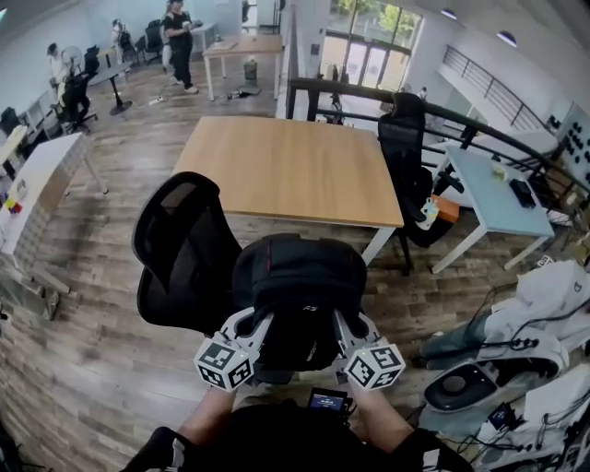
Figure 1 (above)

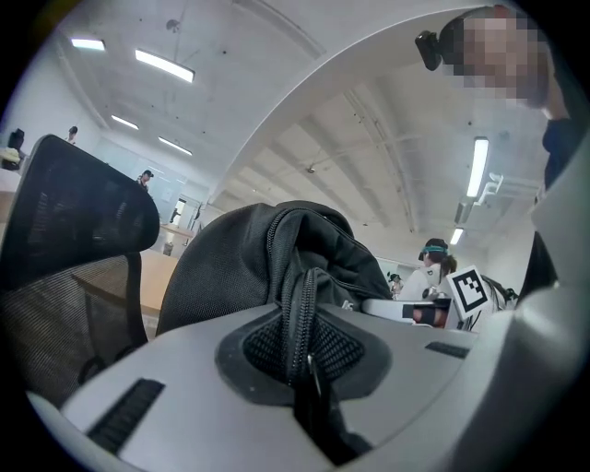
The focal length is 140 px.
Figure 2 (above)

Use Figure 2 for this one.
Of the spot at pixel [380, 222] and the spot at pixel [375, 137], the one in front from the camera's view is the spot at pixel [375, 137].
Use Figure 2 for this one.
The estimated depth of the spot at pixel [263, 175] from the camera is 5.10 meters.
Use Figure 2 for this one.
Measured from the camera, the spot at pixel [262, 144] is 1.39 meters away.
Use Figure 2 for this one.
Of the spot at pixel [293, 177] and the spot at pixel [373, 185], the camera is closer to the spot at pixel [373, 185].
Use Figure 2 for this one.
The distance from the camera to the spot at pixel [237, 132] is 3.22 meters.
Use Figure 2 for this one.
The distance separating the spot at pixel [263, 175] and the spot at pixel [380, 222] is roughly 5.24 meters.
